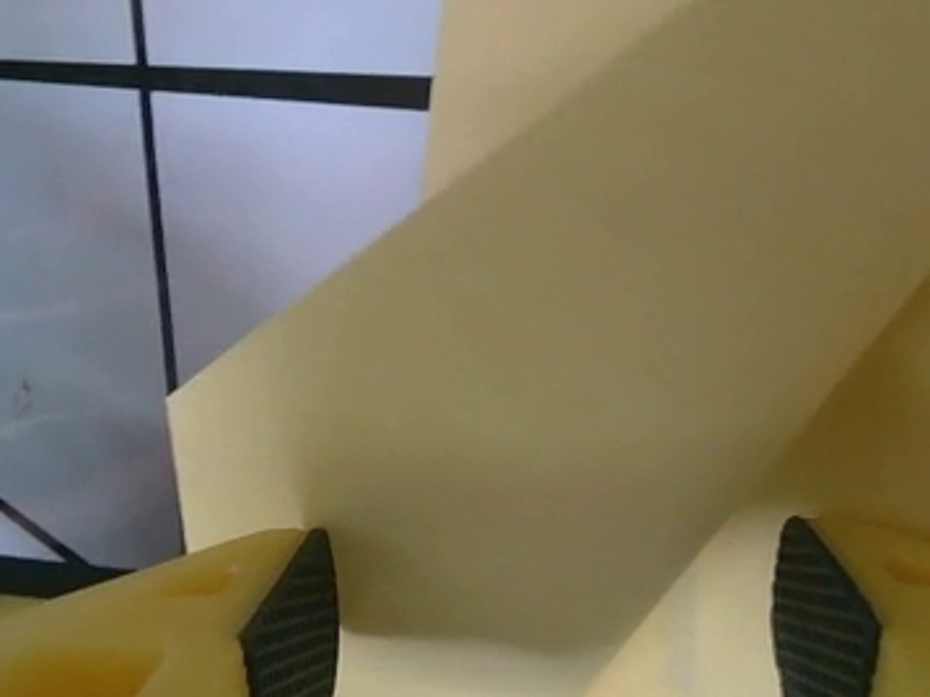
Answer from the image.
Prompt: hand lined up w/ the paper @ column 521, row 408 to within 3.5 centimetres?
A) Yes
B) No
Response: A

